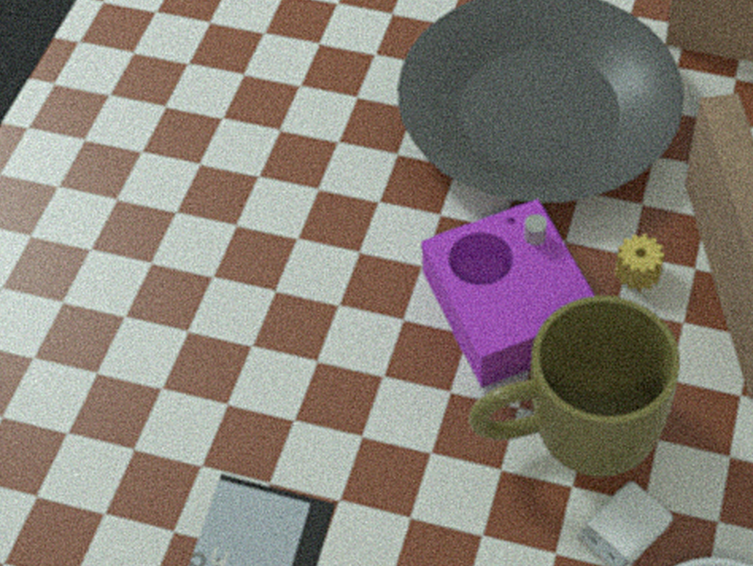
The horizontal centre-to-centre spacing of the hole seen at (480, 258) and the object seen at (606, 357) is 107 mm.
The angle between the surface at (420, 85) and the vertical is 61 deg.
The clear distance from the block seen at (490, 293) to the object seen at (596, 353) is 8 mm.
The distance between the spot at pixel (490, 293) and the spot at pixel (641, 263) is 92 mm.
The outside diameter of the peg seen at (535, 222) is 12 mm.
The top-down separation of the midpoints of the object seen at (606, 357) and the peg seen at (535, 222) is 107 mm.
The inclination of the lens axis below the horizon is 55 deg.
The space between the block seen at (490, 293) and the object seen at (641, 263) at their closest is 29 mm.
